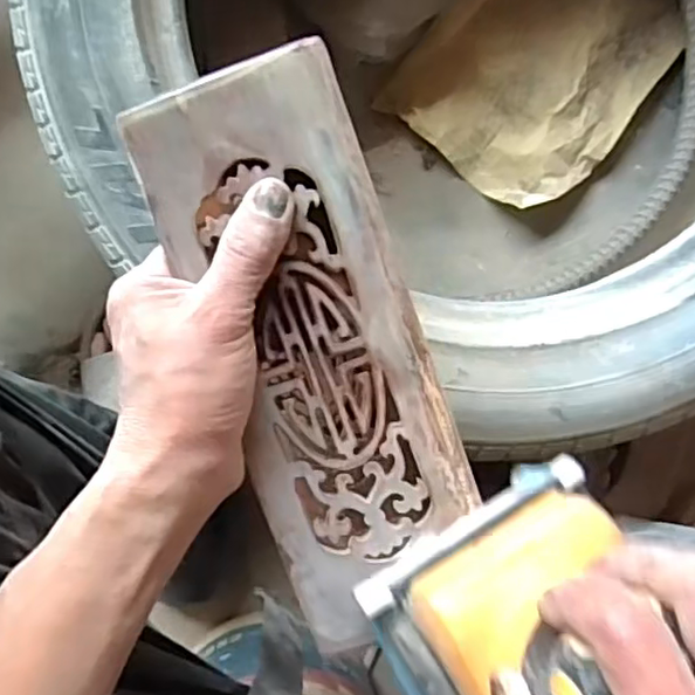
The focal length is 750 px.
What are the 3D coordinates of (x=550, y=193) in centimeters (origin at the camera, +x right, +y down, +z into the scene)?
(17.2, -13.1, 65.4)

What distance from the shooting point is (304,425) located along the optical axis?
0.330 m

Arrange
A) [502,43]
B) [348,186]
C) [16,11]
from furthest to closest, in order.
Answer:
[502,43], [16,11], [348,186]

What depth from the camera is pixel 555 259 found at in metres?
0.679

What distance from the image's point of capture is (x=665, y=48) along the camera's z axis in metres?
0.671

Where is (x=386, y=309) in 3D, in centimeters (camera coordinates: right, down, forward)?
(1.7, -1.7, 32.9)

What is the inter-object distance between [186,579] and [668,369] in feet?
1.326

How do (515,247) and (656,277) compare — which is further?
(515,247)

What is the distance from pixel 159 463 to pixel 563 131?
51.2cm

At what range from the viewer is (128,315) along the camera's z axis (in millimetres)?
309

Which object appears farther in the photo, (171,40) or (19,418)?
(171,40)

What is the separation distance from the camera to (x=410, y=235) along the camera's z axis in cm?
68.1

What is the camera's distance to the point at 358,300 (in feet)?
1.077

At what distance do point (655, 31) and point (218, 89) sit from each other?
51.2 cm

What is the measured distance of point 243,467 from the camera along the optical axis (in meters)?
0.328

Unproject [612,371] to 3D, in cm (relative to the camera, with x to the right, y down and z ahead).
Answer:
(16.3, 1.5, 47.3)

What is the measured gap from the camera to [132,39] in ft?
1.418

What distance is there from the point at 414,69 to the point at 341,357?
1.310 feet

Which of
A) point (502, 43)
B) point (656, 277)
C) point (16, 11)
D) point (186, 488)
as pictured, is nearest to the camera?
point (186, 488)

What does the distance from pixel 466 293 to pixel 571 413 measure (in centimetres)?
23.4

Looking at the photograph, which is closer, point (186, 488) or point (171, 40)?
point (186, 488)

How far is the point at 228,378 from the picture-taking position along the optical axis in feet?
0.965

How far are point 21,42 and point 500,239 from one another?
1.348 ft
